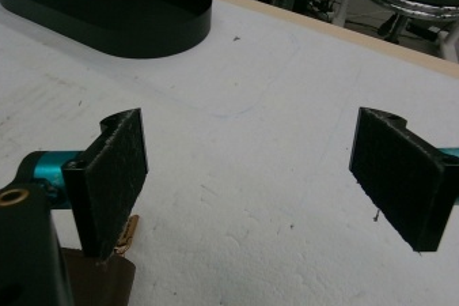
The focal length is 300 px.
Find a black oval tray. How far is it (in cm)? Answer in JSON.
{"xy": [137, 18], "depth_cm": 36.0}
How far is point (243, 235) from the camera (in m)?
0.184
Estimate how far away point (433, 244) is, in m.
0.078
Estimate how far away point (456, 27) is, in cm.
150.1
